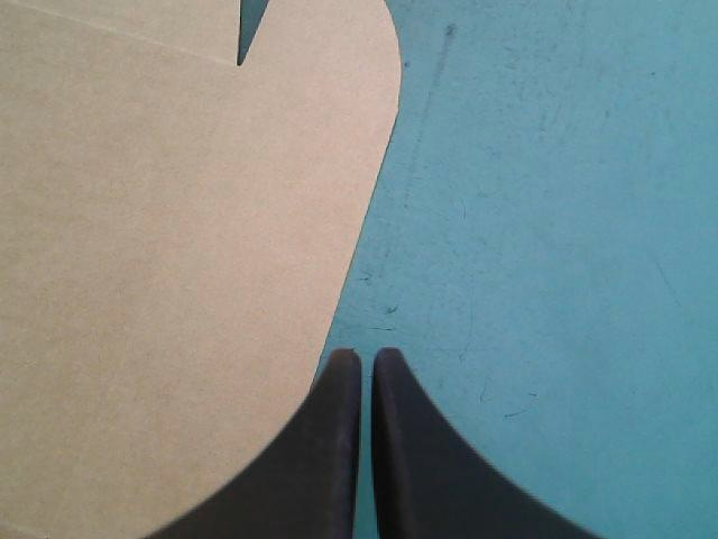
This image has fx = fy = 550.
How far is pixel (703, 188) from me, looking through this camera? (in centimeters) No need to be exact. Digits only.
34
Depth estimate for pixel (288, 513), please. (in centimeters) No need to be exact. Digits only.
6
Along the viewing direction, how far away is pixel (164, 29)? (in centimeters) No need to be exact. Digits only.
35
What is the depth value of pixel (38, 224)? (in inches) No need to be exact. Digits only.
12
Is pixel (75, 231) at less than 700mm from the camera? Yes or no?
Yes
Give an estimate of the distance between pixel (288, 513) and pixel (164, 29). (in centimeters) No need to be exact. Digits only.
35
